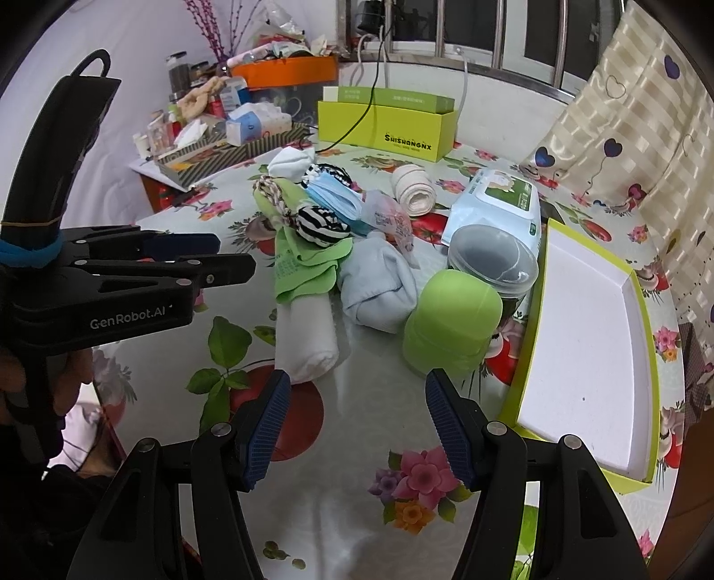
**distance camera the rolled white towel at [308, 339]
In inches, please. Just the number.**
6.5

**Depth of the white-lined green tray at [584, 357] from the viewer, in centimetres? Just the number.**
18.2

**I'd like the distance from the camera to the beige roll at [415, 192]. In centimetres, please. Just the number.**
28.5

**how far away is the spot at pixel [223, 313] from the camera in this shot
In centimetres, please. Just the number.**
21.5

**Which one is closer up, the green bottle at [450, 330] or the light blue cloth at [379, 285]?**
green bottle

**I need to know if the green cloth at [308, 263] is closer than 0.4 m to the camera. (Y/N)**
Y

